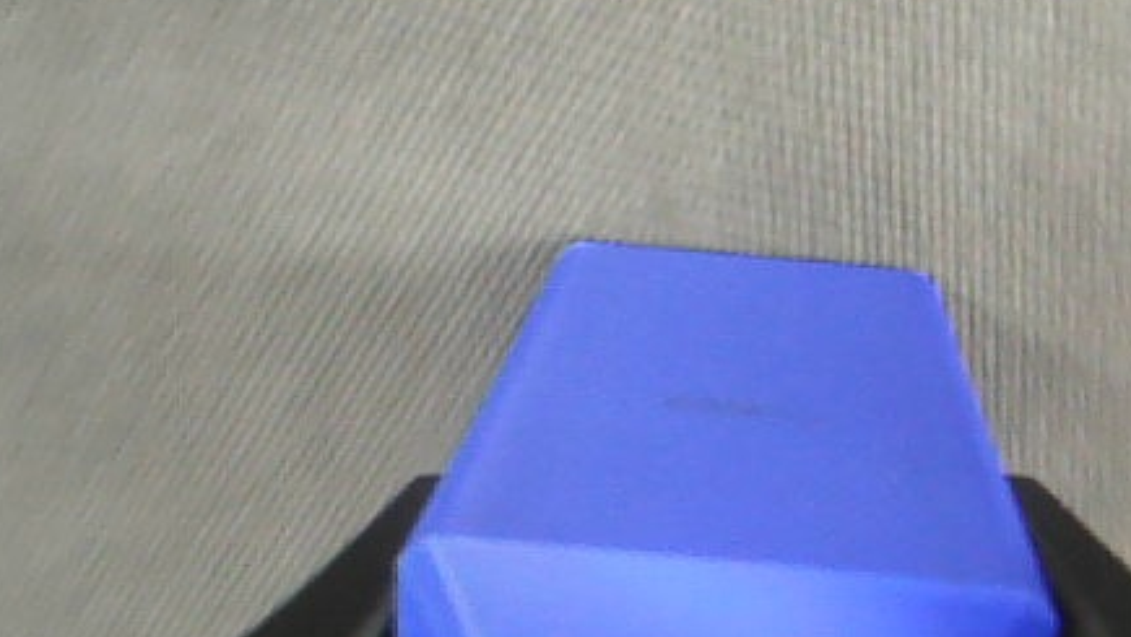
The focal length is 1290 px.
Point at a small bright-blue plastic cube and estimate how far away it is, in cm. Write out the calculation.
Pixel: (726, 630)
Endpoints: (399, 581), (1043, 581)
Size in pixels = 1043 - 399 = 644 px
True size ≈ 4.4 cm
Distance = focal length × true size / size in pixels = 1290 × 4.4 / 644 = 8.8 cm
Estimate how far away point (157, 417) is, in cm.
18.4
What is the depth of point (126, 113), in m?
0.171
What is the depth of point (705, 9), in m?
0.161
